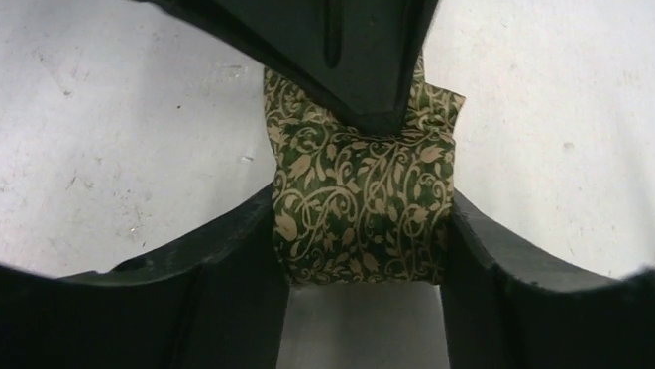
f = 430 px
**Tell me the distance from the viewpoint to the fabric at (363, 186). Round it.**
approx. 11 centimetres

